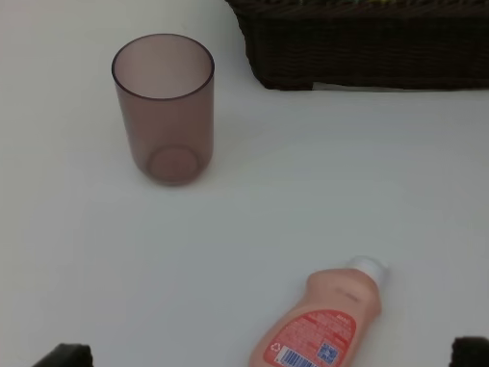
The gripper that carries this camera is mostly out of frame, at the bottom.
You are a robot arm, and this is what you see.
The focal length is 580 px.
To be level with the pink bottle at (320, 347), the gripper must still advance 20 centimetres.
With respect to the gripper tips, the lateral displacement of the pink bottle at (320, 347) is 4 centimetres right.
